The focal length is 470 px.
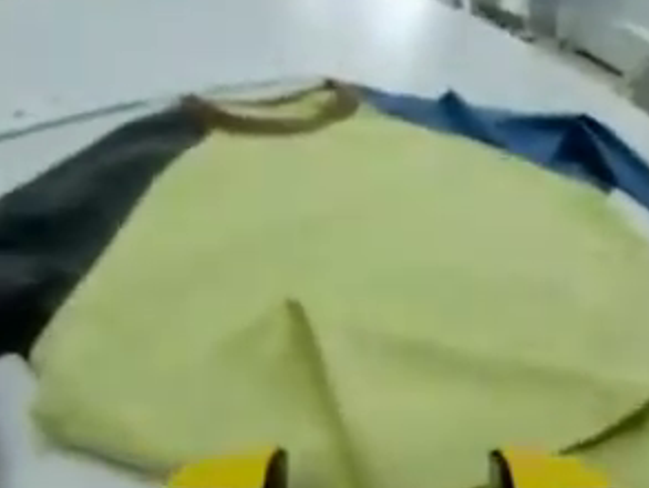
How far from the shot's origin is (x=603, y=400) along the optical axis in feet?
0.563

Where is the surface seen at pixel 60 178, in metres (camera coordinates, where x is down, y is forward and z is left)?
(-0.037, 0.237, 0.151)

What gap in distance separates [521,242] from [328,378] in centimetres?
14.4

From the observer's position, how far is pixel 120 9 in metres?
0.504

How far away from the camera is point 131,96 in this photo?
32.2cm

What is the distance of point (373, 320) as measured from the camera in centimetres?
19.4

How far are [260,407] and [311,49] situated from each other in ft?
1.247

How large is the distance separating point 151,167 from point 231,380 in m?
0.144

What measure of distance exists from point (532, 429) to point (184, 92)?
1.044 ft

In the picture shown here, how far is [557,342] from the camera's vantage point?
0.195 meters

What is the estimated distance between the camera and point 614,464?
148 mm

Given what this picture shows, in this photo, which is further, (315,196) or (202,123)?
(202,123)

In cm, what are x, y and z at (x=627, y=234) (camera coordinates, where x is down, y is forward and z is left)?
(-0.8, 27.5, -20.7)

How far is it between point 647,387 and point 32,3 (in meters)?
0.823

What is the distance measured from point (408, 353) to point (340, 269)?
0.171 ft

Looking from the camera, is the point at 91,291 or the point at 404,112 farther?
the point at 404,112

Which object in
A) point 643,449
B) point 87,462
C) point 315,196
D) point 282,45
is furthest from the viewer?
point 282,45

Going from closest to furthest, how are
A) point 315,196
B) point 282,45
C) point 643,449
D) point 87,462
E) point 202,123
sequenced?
point 87,462, point 643,449, point 315,196, point 202,123, point 282,45

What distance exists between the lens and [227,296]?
193 mm

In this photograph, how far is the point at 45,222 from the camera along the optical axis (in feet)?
0.670

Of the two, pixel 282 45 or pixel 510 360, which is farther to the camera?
pixel 282 45

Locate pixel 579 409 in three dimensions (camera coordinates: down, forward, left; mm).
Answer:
(70, 168, -106)

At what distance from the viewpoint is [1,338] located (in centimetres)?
15.3
